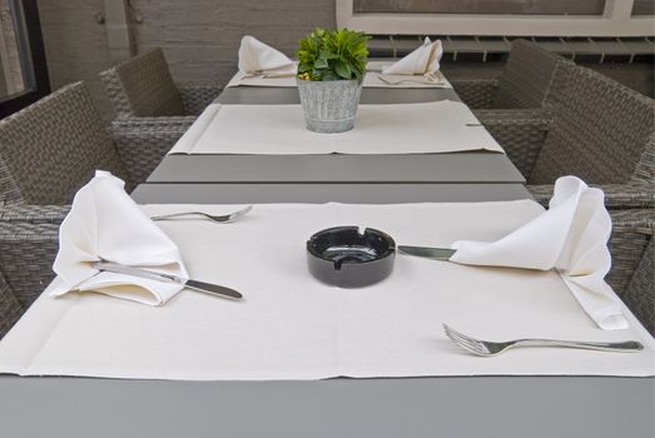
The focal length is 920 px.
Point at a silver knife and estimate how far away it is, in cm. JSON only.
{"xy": [167, 279], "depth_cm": 111.0}
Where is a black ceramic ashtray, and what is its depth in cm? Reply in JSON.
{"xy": [351, 255], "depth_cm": 116.3}
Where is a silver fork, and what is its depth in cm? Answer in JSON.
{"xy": [506, 344], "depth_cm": 100.2}
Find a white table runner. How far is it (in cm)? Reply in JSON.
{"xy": [357, 140], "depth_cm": 171.4}
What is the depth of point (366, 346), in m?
1.010
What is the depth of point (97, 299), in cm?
108.8
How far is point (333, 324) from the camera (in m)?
1.046
